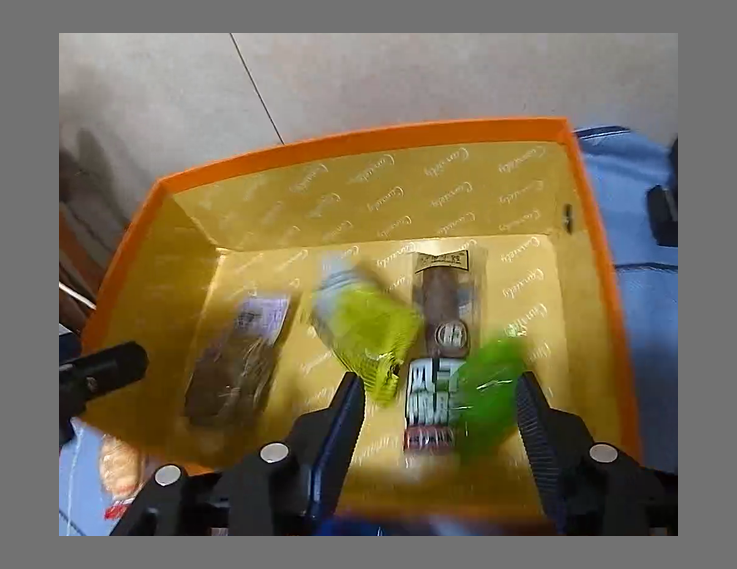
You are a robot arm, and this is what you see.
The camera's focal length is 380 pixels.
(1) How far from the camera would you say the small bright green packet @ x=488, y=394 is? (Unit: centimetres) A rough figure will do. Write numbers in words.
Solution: Twenty-one centimetres
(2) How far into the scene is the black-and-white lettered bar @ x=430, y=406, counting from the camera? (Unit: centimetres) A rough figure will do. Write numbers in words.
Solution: Twenty-two centimetres
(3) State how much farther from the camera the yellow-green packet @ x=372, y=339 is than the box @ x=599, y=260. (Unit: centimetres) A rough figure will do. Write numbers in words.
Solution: Ten centimetres
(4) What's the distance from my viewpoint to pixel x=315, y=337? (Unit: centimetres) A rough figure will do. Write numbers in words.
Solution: Thirty centimetres
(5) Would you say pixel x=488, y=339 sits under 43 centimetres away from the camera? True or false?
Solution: True
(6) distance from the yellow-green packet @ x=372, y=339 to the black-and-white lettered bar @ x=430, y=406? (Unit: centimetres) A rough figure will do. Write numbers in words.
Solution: Six centimetres
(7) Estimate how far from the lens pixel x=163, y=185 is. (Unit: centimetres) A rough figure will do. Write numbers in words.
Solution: Thirty centimetres
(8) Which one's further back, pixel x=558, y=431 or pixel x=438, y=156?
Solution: Pixel x=438, y=156
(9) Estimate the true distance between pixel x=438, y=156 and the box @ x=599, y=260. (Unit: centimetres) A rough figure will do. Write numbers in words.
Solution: Thirteen centimetres
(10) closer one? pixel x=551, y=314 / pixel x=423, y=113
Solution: Pixel x=551, y=314
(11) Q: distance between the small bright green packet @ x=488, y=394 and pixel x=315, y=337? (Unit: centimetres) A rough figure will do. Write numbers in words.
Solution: Fourteen centimetres
